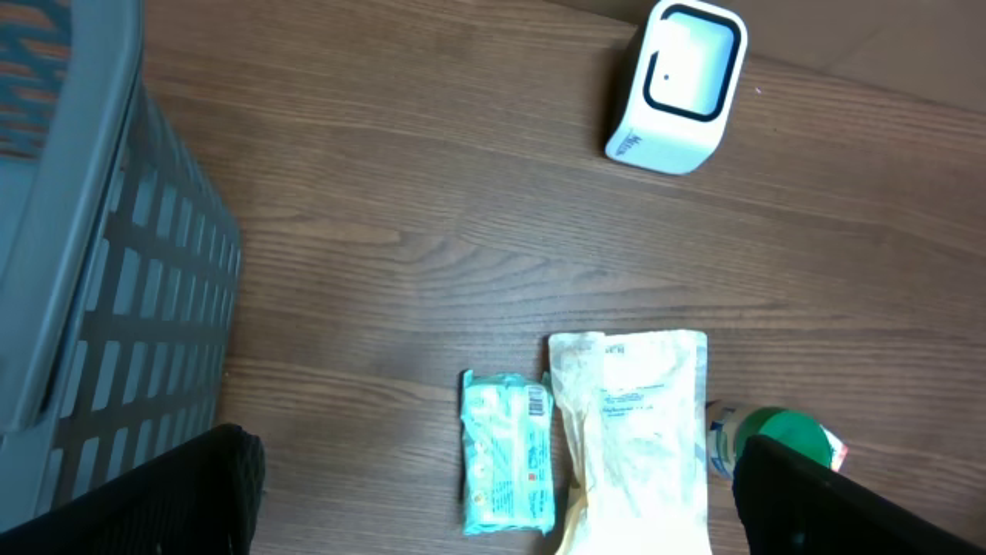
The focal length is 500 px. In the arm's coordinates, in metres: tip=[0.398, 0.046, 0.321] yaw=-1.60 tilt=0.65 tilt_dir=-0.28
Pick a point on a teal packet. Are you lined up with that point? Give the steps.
Teal packet: at (509, 403)
Where the gripper would land if lowered straight down: (419, 384)
Offset right in the image ≈ 0.071 m
Offset up in the image ≈ -0.014 m
Image right, in the arm's axes = (cos(yaw), sin(yaw)) = (cos(-1.60), sin(-1.60)) = (-0.029, -1.000)
Image up, in the arm's axes = (-sin(yaw), cos(yaw)) = (1.000, -0.029)
Move = offset right · image right + offset up · image up = 0.071 · (-0.029, -1.000) + (-0.014) · (1.000, -0.029) = (-0.016, -0.071) m
Target = tip + move = (0.398, 0.046) + (-0.016, -0.071) = (0.382, -0.025) m
Distance to move = √((-0.016)² + (-0.071)²) = 0.073 m
Lined up (within 0.02 m)? 0.073 ≥ 0.02, so no
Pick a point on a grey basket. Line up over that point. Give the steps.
Grey basket: at (120, 233)
Where the gripper would land if lowered straight down: (419, 384)
Offset right in the image ≈ -0.121 m
Offset up in the image ≈ 0.063 m
Image right, in the arm's axes = (cos(yaw), sin(yaw)) = (cos(-1.60), sin(-1.60)) = (-0.029, -1.000)
Image up, in the arm's axes = (-sin(yaw), cos(yaw)) = (1.000, -0.029)
Move = offset right · image right + offset up · image up = -0.121 · (-0.029, -1.000) + 0.063 · (1.000, -0.029) = (0.067, 0.119) m
Target = tip + move = (0.398, 0.046) + (0.067, 0.119) = (0.465, 0.165) m
Distance to move = √(0.067² + 0.119²) = 0.137 m
Already lined up (within 0.02 m)? 0.137 ≥ 0.02, so no
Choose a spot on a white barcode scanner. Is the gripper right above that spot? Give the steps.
White barcode scanner: at (686, 51)
Where the gripper would land if lowered straight down: (419, 384)
Offset right in the image ≈ 0.207 m
Offset up in the image ≈ 0.274 m
Image right, in the arm's axes = (cos(yaw), sin(yaw)) = (cos(-1.60), sin(-1.60)) = (-0.029, -1.000)
Image up, in the arm's axes = (-sin(yaw), cos(yaw)) = (1.000, -0.029)
Move = offset right · image right + offset up · image up = 0.207 · (-0.029, -1.000) + 0.274 · (1.000, -0.029) = (0.268, -0.215) m
Target = tip + move = (0.398, 0.046) + (0.268, -0.215) = (0.666, -0.169) m
Distance to move = √(0.268² + (-0.215)²) = 0.344 m
Lined up (within 0.02 m)? 0.344 ≥ 0.02, so no
